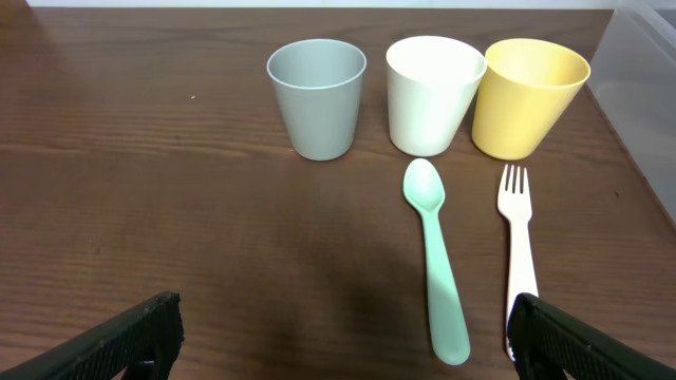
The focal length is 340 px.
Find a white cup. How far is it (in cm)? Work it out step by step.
Location: (437, 64)
Opposite edges: (436, 36), (436, 153)
Size in the image = 153 - 36 = 117 px
Physical size: about 10.0 cm
Distance = focal length * physical size / size in the image = 340 * 10.0 / 117 = 29.1 cm
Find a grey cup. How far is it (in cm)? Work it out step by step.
Location: (315, 67)
Opposite edges: (316, 39), (316, 159)
Size in the image = 159 - 39 = 120 px
Physical size: about 10.2 cm
Distance = focal length * physical size / size in the image = 340 * 10.2 / 120 = 28.9 cm
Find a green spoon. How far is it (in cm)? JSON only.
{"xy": [424, 186], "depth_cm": 28.1}
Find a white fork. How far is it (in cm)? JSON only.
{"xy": [514, 209], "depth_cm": 26.9}
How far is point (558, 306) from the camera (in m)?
0.22
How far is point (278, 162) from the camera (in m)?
0.31
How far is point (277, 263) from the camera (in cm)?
24.5
